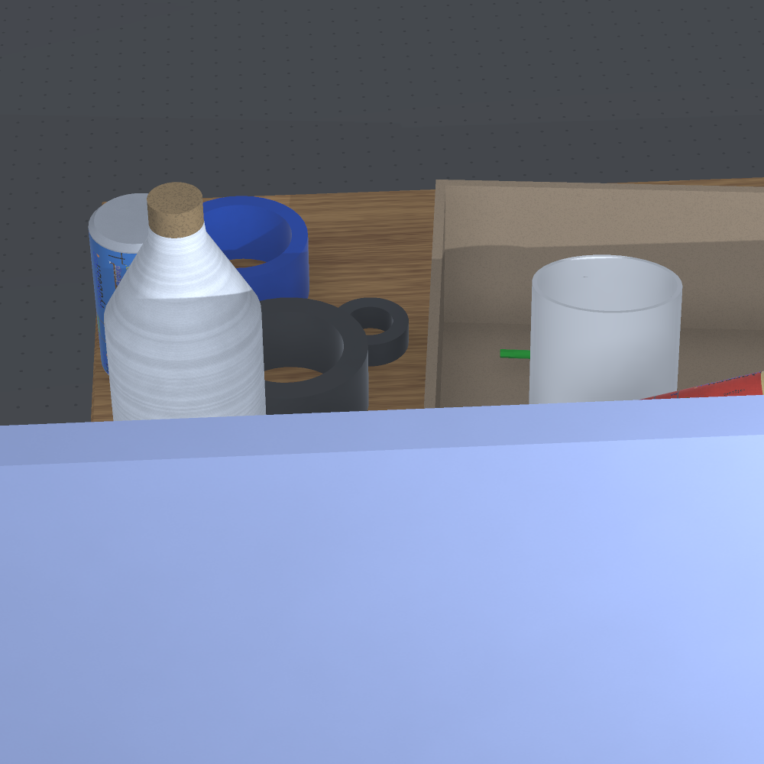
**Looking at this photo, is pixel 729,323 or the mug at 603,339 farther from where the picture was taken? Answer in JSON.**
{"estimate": "pixel 729,323"}

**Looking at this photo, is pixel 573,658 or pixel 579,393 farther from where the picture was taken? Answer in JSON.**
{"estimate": "pixel 579,393"}

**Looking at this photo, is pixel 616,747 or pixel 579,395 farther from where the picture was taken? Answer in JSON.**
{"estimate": "pixel 579,395"}

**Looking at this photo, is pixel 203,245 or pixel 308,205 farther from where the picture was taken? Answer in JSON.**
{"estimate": "pixel 308,205"}

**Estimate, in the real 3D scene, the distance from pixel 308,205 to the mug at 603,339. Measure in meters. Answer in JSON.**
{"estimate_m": 0.44}

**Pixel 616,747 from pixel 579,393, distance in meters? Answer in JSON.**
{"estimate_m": 0.63}

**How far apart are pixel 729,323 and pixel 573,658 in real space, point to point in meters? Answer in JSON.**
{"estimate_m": 0.91}

